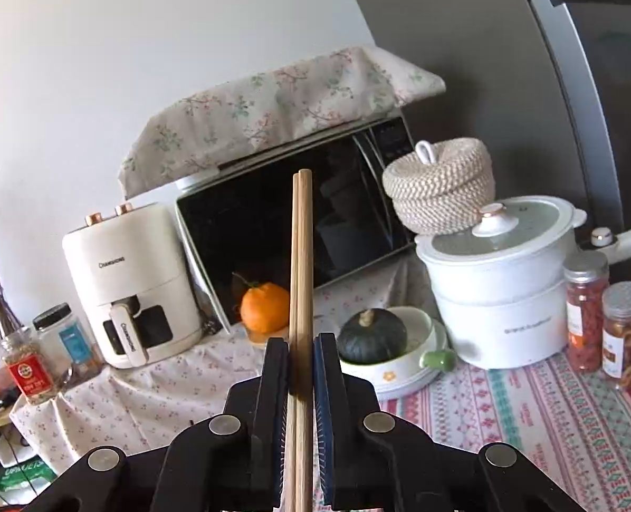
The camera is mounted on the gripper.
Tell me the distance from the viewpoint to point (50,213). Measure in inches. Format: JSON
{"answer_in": 31.8}
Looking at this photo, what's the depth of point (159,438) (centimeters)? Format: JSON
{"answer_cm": 69.1}
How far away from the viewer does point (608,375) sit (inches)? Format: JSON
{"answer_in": 13.8}
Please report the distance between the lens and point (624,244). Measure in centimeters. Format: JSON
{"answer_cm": 42.9}
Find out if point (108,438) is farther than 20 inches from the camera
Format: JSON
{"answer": true}
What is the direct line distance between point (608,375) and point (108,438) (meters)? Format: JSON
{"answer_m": 0.865}
